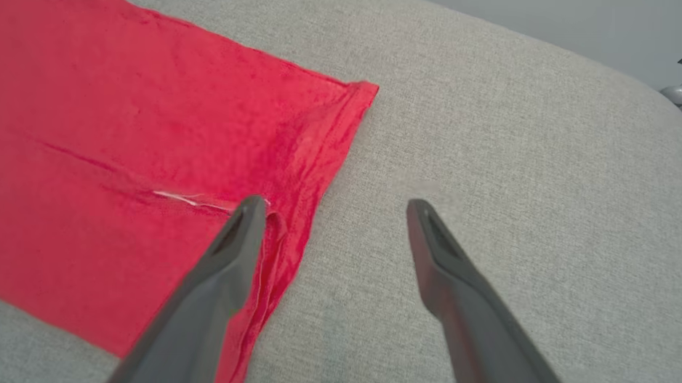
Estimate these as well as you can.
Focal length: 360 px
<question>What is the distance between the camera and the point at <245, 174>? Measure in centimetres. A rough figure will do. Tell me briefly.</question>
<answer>Somewhere near 24 cm.</answer>
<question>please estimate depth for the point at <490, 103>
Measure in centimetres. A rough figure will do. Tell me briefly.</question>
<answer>Maybe 31 cm.</answer>
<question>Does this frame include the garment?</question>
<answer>Yes</answer>
